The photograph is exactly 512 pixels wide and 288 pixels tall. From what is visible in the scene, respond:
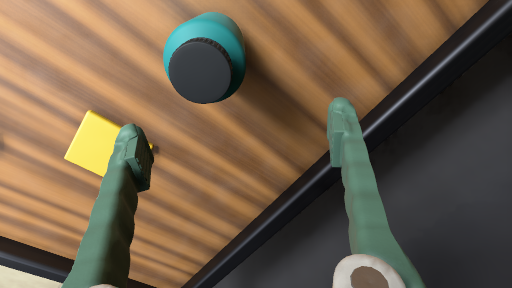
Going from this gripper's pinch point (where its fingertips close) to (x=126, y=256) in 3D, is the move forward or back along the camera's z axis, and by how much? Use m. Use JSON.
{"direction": "back", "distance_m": 0.075}

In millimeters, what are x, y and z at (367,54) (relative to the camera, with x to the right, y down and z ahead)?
(136, -109, 302)

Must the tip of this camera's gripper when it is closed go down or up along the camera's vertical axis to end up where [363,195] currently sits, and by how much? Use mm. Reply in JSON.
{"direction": "down", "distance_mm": 29}

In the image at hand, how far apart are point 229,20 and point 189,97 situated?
0.354 feet

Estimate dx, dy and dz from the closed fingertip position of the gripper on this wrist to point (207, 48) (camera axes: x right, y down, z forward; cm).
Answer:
(-1.9, -5.4, -1.1)

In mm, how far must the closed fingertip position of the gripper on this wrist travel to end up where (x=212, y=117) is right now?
165

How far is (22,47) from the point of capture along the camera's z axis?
0.28 meters

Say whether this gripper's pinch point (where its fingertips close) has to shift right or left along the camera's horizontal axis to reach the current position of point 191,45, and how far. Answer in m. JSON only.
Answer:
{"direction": "left", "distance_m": 0.030}

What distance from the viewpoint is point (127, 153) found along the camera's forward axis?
140 millimetres

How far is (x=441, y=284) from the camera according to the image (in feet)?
1.25

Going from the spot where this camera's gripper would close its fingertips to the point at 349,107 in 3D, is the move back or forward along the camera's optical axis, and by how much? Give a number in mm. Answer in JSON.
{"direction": "back", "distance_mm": 22}

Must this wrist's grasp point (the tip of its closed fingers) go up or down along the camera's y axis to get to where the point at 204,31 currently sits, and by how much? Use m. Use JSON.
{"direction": "up", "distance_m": 0.072}

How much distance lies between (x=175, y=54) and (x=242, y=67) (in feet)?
0.18

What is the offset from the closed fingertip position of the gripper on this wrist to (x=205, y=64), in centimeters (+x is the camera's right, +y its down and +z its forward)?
(-2.2, -4.5, -0.6)

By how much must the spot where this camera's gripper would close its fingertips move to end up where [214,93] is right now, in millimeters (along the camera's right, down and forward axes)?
(-17, -27, 5)

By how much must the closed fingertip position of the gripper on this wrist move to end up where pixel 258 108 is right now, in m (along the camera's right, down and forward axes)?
(0.016, -0.038, 0.154)

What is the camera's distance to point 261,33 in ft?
0.93

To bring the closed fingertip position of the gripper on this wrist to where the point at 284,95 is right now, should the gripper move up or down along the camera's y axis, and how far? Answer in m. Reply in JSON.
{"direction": "up", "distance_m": 0.054}

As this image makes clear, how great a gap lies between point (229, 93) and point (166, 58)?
0.180ft

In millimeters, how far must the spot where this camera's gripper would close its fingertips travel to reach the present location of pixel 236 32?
93
